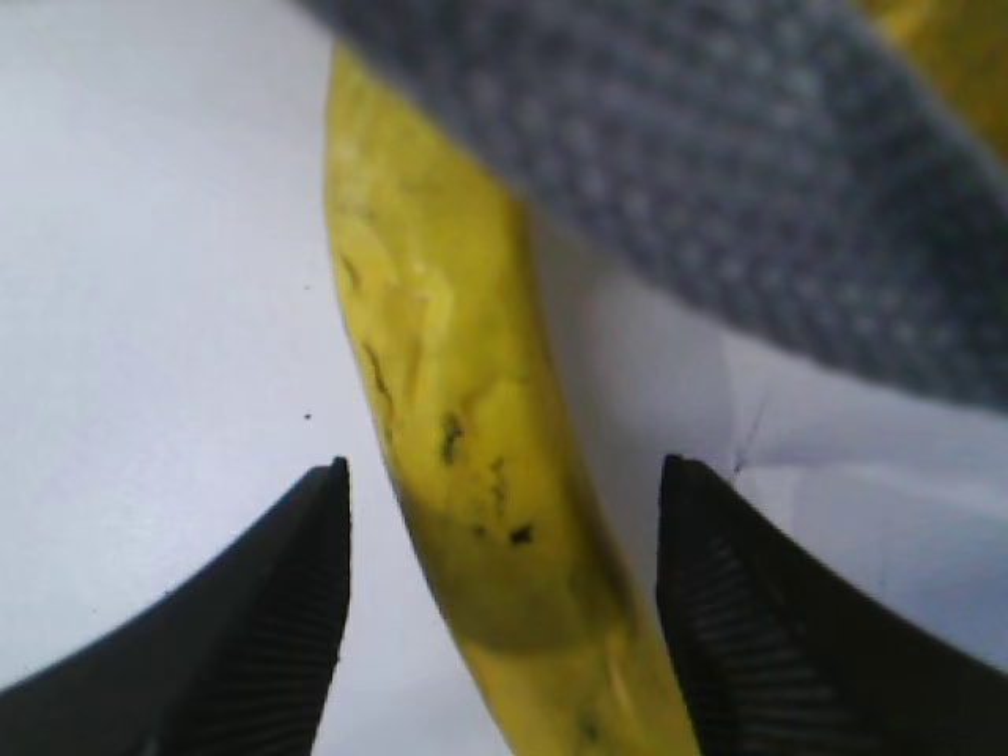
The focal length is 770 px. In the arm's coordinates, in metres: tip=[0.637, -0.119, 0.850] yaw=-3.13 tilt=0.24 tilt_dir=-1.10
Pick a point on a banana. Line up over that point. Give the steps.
Banana: at (473, 474)
Where the gripper would land: (500, 511)
Offset right in the picture ≈ -0.003 m
Offset up in the picture ≈ 0.010 m
Picture right, in the arm's axes = (cos(yaw), sin(yaw)) = (cos(-3.13), sin(-3.13)) = (-1.000, -0.012)
Picture up, in the arm's axes = (-sin(yaw), cos(yaw)) = (0.012, -1.000)
Move = offset right × picture right + offset up × picture up = -0.003 × (-1.000, -0.012) + 0.010 × (0.012, -1.000) = (0.003, -0.010) m
Goal = tip + move = (0.637, -0.119) + (0.003, -0.010) = (0.640, -0.129) m
Length of the move = √(0.003² + (-0.010)²) = 0.010 m
Already lined up (within 0.02 m)? 0.010 < 0.02, so yes
